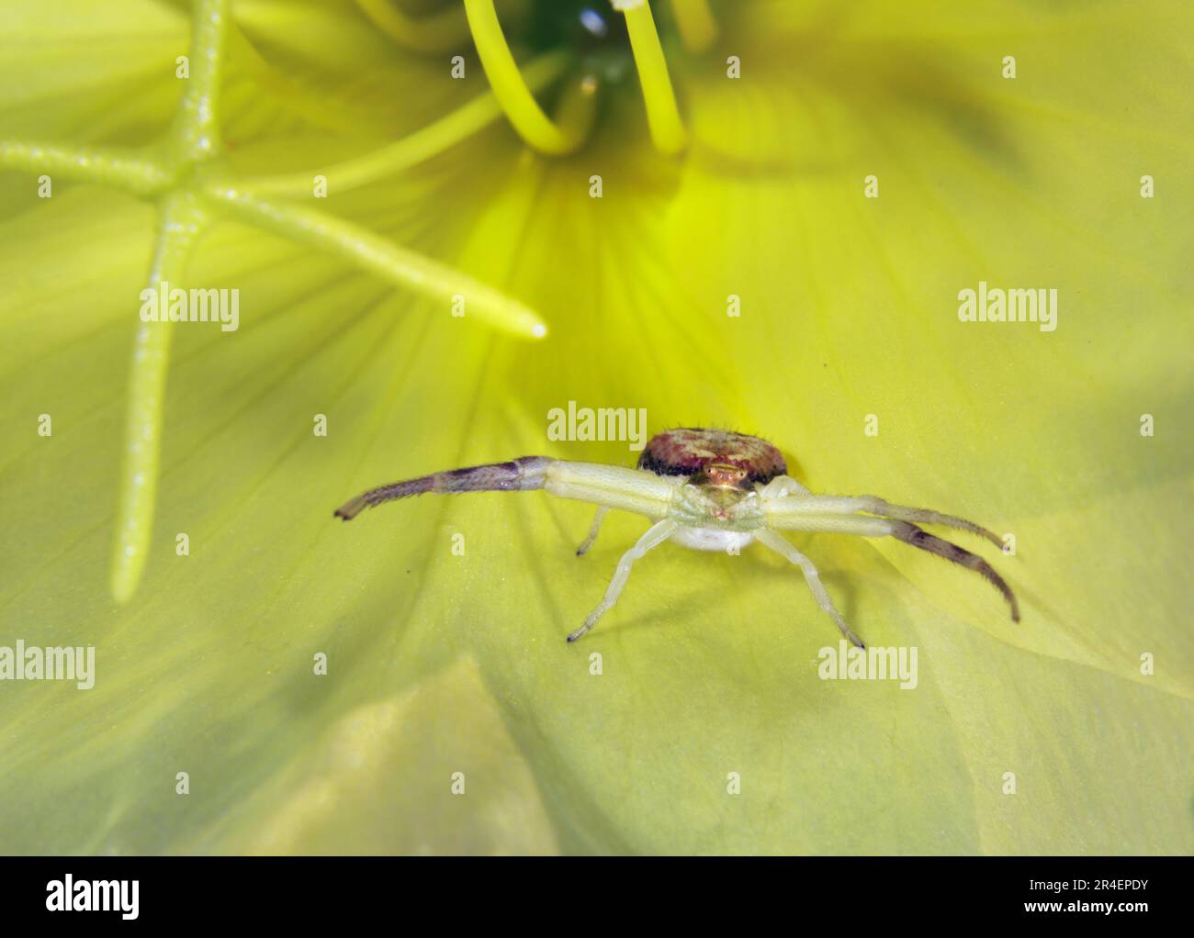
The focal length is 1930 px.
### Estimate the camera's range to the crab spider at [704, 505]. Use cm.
3.3 cm

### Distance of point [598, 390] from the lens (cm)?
3.6 cm

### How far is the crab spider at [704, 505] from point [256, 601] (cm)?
0.8 cm

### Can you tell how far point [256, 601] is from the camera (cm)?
3.3 cm

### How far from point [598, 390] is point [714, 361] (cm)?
0.2 cm

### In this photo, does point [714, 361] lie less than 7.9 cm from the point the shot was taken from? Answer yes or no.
yes

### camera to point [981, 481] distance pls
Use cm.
3.3 cm

